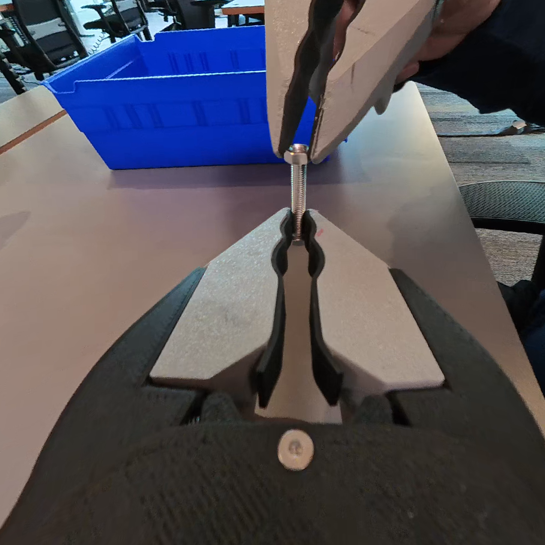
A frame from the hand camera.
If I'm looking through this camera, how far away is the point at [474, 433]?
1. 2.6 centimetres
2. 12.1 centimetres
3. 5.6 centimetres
3.
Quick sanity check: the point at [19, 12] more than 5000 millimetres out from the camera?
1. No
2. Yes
1.
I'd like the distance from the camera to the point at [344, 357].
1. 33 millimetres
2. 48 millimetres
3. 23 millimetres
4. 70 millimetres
4.
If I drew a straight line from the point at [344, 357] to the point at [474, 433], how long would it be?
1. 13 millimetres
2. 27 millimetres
2.
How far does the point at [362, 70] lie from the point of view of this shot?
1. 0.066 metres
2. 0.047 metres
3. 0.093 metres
3.
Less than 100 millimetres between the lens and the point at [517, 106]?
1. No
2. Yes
1.
